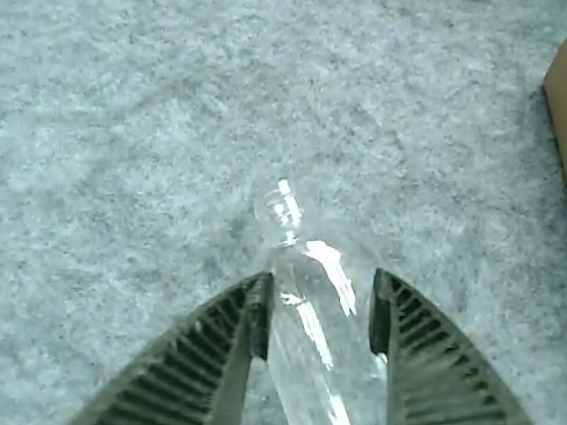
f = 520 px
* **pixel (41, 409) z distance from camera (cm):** 16.4
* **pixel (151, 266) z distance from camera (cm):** 18.0
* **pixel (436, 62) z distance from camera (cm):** 20.9
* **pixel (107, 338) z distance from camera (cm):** 17.1
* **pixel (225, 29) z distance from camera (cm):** 21.8
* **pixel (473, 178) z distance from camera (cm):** 18.9
